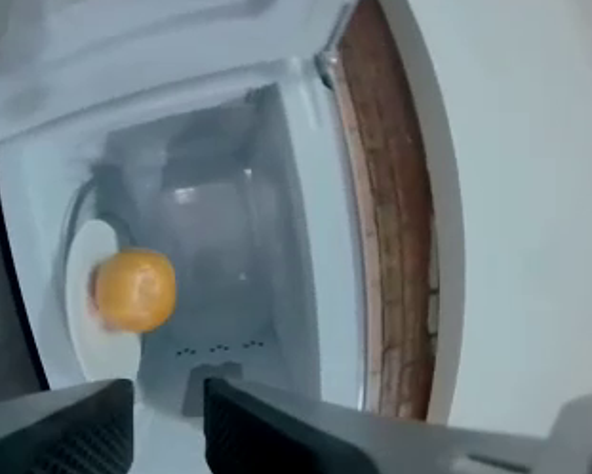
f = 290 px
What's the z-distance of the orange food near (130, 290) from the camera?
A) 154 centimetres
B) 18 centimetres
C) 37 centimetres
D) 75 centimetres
B

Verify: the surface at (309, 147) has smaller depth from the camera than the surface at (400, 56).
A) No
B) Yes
B

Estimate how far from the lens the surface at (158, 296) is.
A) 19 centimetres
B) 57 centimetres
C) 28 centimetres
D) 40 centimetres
A

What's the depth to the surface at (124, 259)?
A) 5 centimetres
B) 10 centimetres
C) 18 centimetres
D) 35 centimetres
C

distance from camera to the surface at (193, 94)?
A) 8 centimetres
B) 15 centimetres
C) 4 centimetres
B

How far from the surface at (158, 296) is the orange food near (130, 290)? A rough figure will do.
2 centimetres

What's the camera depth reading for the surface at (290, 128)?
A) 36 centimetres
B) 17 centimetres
B

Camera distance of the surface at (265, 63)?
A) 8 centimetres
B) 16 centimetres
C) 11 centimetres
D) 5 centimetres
B

